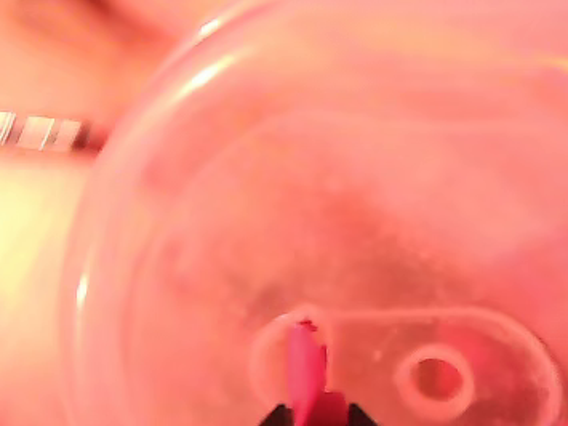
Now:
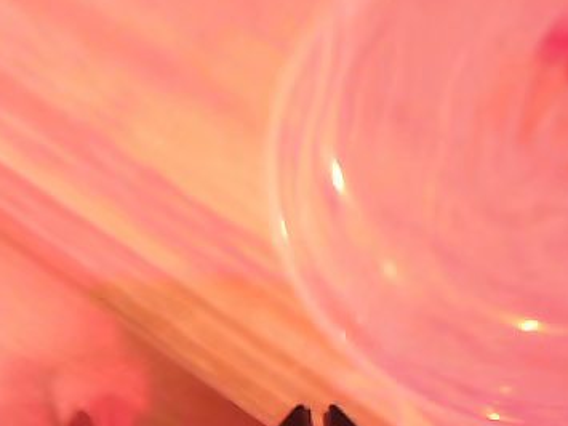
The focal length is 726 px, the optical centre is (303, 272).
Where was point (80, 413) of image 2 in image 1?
[271, 286]
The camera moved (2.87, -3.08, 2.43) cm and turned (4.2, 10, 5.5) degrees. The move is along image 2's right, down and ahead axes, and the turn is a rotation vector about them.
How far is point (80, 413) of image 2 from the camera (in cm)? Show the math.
Same point in image 1: (271, 286)
Lens distortion: small
With the camera's turn undone = (271, 286) rotated by (-4.2, -10, -5.5) degrees = (146, 350)
Shift in x = 146 - 80 = 66 px
Pixels from centre = 146 - 303 = -157 px
Depth = (focal length · move right - pixels from centre · move ahead) / shift = (726 · 2.87 - (-157) · 2.43) / 66 = (2083.62 - (-381.51)) / 66 = 2465.13 / 66 = 37.4 cm
